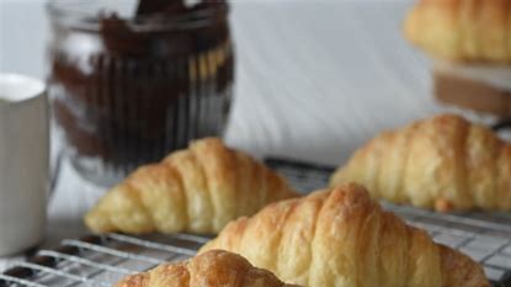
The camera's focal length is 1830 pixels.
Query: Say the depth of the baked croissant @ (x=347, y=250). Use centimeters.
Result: 75.2 centimeters
